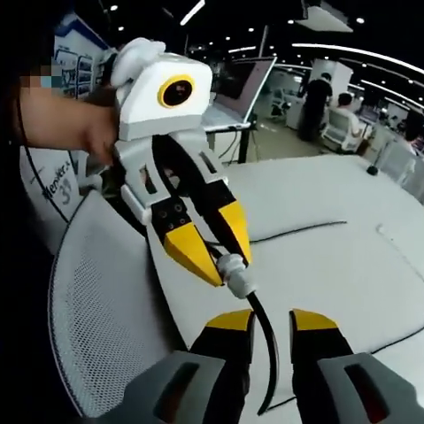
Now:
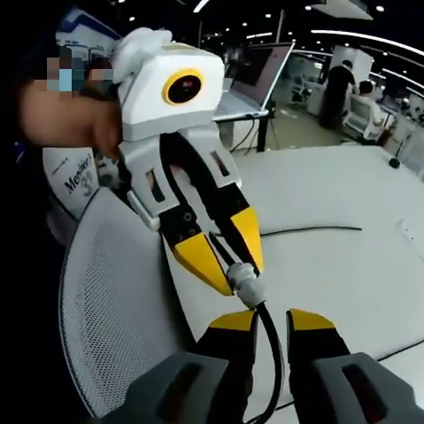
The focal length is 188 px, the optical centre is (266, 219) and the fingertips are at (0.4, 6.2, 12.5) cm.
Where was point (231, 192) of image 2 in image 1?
[218, 188]
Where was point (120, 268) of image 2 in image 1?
[108, 270]
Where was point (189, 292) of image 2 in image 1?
[176, 294]
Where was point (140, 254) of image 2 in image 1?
[126, 259]
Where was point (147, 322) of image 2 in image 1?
[135, 323]
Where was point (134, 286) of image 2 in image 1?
[121, 288]
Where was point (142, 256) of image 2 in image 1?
[128, 261]
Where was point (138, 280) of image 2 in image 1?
[125, 283]
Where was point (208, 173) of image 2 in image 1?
[197, 171]
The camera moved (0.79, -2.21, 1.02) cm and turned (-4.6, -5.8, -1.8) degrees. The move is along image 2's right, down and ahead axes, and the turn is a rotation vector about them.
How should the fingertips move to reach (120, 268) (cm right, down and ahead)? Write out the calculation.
Same point in image 1: (108, 270)
Lens distortion: large, but it mostly cancels out here
Without the rotation = (108, 270) rotated by (4.6, 5.8, 1.8) degrees = (139, 247)
Disparity in y = 247 - 268 = -21 px
Pixels from centre = 247 - 219 = 28 px
Depth = (focal length * move down - pixels from centre * move ahead) / disparity = (188 * (-2.21) - 28 * 1.02) / (-21) = (-415.48 - 28.56) / (-21) = -444.04 / (-21) = 21.1 cm
Right of the camera ≈ -21.6 cm
Down from the camera ≈ 7.3 cm
Offset = (right, down, depth) - fingertips = (-21.6, 7.3, 21.1) - (0.4, 6.2, 12.5) = (-22.0, 1.1, 8.6) cm
If I closed now, would that point be between the fingertips? no
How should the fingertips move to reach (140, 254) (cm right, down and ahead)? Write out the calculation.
Same point in image 1: (126, 259)
Lens distortion: large, but it mostly cancels out here
Without the rotation = (126, 259) rotated by (4.6, 5.8, 1.8) degrees = (154, 238)
Disparity in y = 238 - 254 = -16 px
Pixels from centre = 238 - 219 = 19 px
Depth = (focal length * move down - pixels from centre * move ahead) / disparity = (188 * (-2.21) - 19 * 1.02) / (-16) = (-415.48 - 19.38) / (-16) = -434.86 / (-16) = 27.2 cm
Right of the camera ≈ -22.1 cm
Down from the camera ≈ 6.1 cm
Offset = (right, down, depth) - fingertips = (-22.1, 6.1, 27.2) - (0.4, 6.2, 12.5) = (-22.5, -0.1, 14.7) cm
If I closed now, would that point be between the fingertips? no
